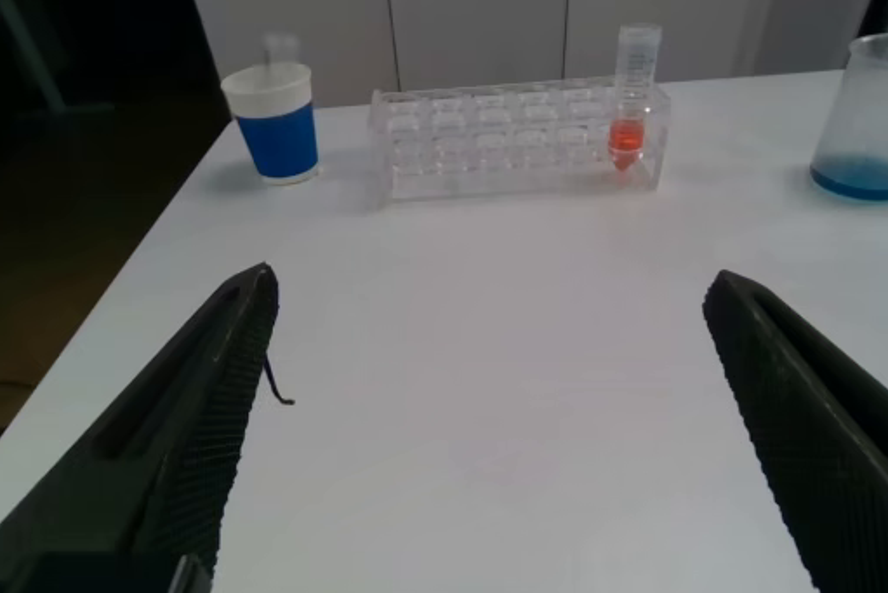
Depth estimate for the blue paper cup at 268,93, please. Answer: 46.7 cm.
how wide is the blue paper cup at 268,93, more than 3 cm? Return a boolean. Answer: True
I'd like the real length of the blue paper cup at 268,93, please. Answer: 10.7 cm.
